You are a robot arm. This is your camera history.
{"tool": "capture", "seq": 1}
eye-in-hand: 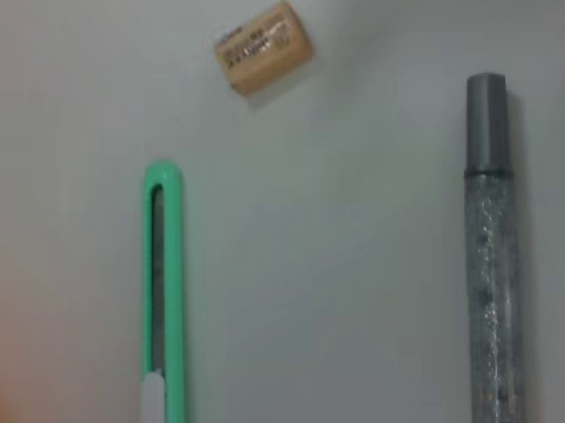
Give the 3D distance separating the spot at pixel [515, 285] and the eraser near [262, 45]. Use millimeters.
121
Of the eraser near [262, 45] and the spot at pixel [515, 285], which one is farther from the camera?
eraser near [262, 45]
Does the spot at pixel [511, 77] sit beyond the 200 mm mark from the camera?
yes
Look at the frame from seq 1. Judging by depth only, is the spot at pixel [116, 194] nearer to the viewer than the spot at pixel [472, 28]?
no
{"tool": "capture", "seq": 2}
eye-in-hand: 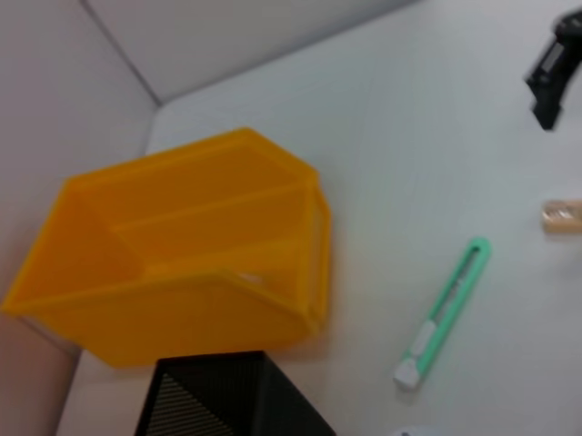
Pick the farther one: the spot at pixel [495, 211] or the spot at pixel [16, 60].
spot at pixel [16, 60]
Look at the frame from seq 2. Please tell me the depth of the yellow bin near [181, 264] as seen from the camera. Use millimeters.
533
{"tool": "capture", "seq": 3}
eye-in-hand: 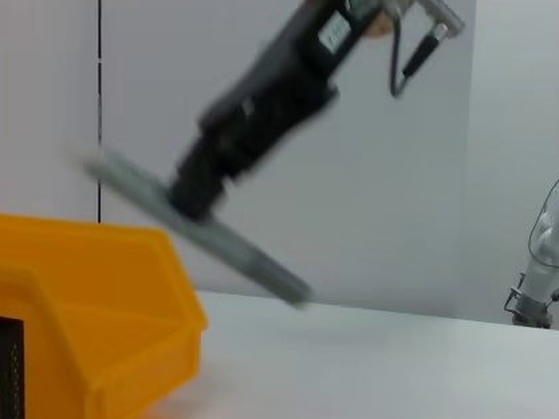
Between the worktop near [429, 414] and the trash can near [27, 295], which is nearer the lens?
trash can
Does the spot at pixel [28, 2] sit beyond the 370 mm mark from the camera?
yes
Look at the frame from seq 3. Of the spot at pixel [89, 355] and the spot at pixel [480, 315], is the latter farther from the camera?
yes
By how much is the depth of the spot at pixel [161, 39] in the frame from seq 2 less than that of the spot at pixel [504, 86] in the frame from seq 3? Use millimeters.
1732
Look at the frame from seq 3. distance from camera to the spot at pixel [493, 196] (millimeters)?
2496
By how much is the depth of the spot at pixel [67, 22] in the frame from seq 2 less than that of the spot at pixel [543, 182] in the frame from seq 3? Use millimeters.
1823
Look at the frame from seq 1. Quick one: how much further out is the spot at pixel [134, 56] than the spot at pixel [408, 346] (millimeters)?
78
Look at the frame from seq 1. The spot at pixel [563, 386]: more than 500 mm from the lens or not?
no
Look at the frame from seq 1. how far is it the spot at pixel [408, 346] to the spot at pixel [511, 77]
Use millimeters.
91
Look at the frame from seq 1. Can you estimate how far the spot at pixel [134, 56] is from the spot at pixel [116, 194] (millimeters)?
60
